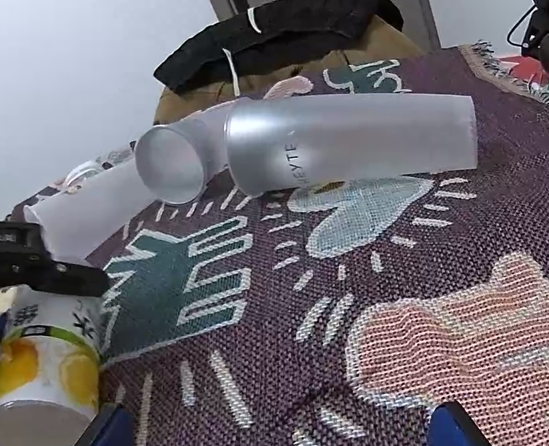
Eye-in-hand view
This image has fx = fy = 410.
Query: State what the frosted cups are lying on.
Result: The frosted cups are lying on a dark purple patterned woven cloth.
Query: quick q: the frosted cup at (340, 141) under 16 cm from the cam? Return a boolean.
Result: False
Query: Work out how much farther the surface at (418, 35) lies from the camera than the surface at (523, 170) does. Give it in centimetres.
Result: Approximately 139.3 cm.
Query: Are the camera and the surface at (385, 280) separated by more than 36 cm? Return a boolean.
Result: False
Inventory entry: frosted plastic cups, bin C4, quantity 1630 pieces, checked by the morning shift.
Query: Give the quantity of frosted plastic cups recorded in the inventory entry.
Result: The recorded quantity is 1630 pieces.
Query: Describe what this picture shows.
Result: Several translucent frosted cups lie on their sides on a dark purple woven cloth with cartoon-like designs, with a can with yellow fruit on its label at the lower left.
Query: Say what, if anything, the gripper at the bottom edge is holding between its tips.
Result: Nothing
